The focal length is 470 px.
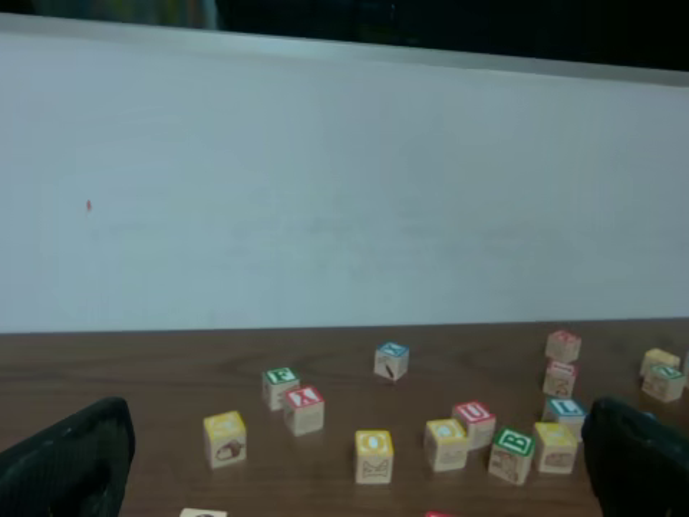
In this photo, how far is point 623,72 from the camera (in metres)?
0.625

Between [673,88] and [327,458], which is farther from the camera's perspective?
[673,88]

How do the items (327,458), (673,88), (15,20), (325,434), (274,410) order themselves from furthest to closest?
(673,88), (15,20), (274,410), (325,434), (327,458)

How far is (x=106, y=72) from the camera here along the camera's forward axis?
53.4 centimetres

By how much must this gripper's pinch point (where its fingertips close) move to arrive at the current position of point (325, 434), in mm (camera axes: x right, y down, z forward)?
(-19, 132, 344)

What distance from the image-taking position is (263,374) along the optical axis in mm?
535

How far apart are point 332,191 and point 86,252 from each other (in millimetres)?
316

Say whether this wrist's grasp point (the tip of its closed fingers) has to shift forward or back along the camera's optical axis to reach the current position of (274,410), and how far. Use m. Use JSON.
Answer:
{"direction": "forward", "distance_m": 0.374}

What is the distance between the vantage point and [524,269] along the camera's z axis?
68.0 cm

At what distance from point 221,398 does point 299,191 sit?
0.268 meters

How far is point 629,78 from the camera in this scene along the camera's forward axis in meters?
0.627

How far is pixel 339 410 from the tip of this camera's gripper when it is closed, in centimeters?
40.0

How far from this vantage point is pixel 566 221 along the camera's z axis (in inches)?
26.38

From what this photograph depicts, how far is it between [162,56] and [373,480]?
500 millimetres

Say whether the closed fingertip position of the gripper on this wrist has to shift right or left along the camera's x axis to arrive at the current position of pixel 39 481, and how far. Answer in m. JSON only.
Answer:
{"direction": "left", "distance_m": 0.049}

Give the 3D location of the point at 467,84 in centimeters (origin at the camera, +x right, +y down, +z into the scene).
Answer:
(15.8, -22.5, 59.7)

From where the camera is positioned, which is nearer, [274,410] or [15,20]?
[274,410]

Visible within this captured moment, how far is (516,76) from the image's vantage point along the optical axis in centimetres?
60.3

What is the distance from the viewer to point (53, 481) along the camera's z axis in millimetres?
76

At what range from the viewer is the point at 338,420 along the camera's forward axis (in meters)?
0.461

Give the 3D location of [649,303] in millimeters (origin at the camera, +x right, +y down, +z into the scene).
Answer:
(491, 73, 734)

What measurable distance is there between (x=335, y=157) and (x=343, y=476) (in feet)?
1.228

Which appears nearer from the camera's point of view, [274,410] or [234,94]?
[274,410]

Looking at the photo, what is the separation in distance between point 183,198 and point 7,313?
10.42 inches

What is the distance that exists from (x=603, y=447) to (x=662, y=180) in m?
0.743

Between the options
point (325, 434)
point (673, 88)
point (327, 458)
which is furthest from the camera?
point (673, 88)

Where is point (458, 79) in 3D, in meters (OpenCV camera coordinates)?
(0.147, -0.229, 0.594)
